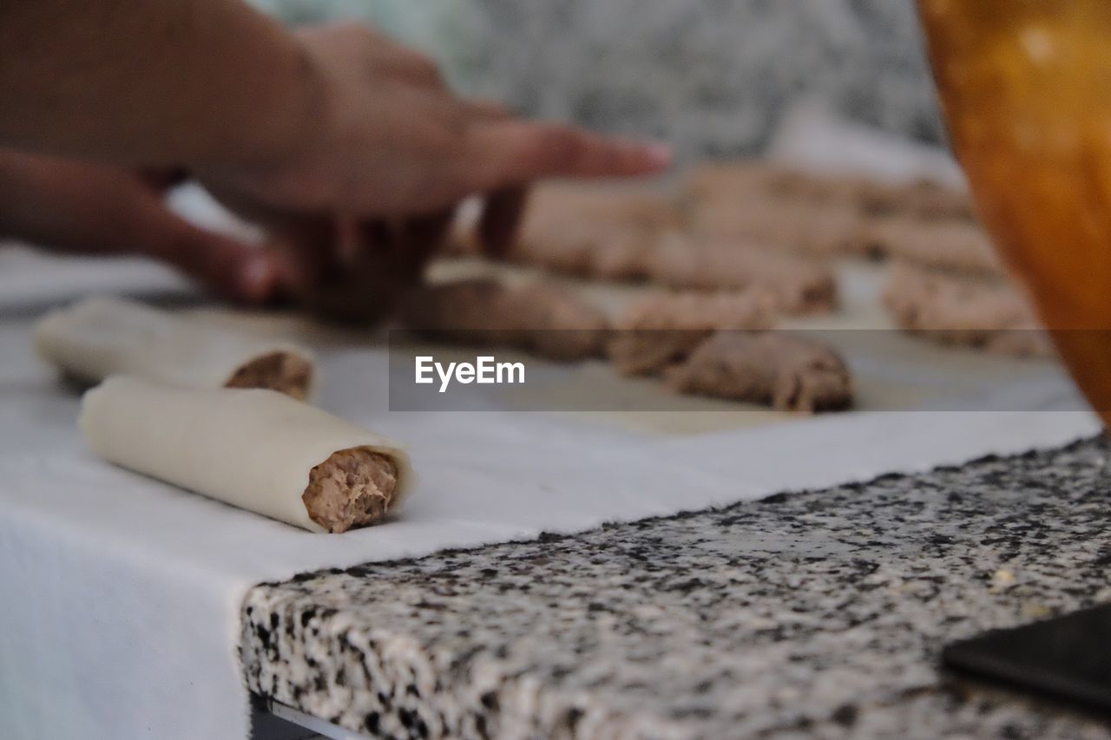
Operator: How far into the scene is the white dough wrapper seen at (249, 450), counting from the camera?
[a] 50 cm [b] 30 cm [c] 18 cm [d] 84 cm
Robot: [a] 50 cm
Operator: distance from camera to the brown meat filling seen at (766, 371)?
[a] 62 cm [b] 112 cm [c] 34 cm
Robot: [a] 62 cm
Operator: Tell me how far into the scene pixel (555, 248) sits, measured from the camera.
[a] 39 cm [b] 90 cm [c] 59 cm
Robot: [b] 90 cm
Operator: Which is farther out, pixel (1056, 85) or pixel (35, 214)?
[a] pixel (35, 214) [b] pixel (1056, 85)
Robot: [a] pixel (35, 214)
